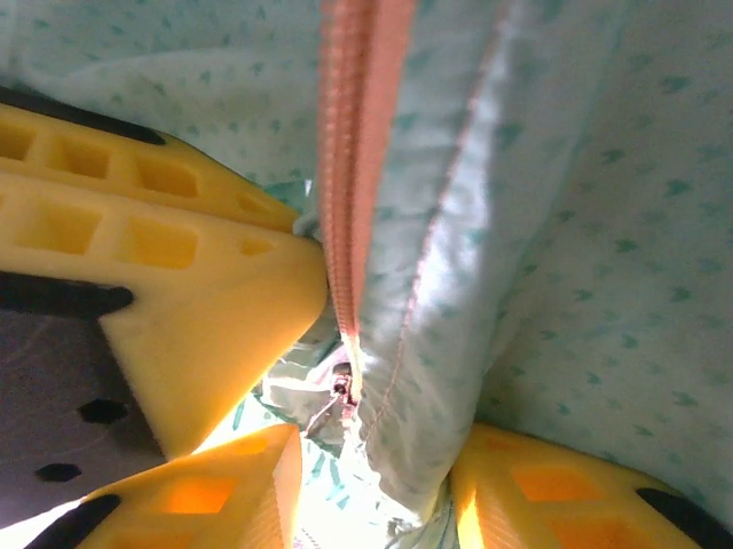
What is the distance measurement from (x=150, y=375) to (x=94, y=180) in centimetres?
3.2

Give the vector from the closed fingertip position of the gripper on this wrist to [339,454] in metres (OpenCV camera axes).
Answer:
(-0.009, 0.010, 0.020)

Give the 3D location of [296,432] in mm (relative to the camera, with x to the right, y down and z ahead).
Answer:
(-15, 32, 89)

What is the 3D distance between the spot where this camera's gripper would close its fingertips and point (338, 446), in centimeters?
2.2

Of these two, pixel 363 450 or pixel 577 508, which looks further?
pixel 363 450

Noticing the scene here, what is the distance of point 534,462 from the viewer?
2.82 inches

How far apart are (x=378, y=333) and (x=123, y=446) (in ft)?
0.143

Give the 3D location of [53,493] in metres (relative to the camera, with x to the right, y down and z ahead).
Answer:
(-0.052, 0.036, 0.073)

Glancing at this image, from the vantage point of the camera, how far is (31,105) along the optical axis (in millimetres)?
75

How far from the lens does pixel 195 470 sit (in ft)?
0.235

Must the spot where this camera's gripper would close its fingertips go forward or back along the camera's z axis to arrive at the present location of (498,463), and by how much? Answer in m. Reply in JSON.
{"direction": "back", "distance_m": 0.022}

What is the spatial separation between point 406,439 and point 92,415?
48 mm

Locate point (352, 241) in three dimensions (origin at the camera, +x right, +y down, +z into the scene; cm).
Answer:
(-0.3, -0.5, 6.5)

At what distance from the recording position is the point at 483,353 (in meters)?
0.062

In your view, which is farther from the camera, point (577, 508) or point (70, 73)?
point (70, 73)

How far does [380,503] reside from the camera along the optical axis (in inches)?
3.62

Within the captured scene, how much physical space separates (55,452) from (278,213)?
0.169 feet

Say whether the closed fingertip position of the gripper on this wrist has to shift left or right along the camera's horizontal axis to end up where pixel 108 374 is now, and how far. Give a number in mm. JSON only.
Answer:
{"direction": "left", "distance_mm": 35}

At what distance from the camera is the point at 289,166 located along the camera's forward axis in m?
0.089

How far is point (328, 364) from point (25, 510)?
0.194ft

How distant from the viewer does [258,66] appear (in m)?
0.081

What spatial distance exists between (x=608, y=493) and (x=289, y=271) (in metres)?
0.058

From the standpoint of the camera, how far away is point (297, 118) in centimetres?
8.3

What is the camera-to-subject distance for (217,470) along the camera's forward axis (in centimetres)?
7.2

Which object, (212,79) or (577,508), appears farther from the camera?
(212,79)
